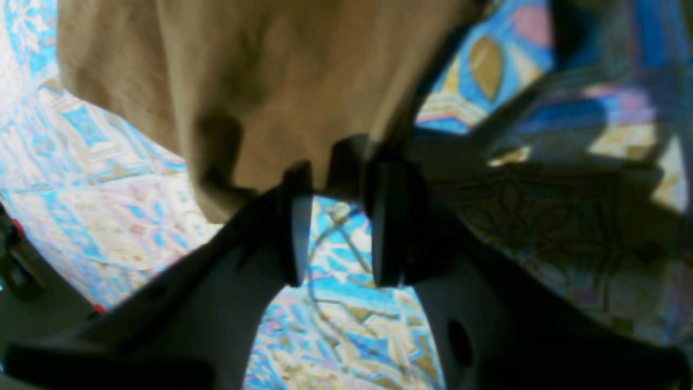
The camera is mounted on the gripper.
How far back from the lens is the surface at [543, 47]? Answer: I'd estimate 7.7 cm.
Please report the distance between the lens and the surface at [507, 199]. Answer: It's about 10.2 cm away.
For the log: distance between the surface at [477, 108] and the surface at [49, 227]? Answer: Estimated: 61.1 cm.
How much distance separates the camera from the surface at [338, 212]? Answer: Roughly 14.3 cm from the viewpoint.
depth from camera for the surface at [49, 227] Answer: 43.7 cm.
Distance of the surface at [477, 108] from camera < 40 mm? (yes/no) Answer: no
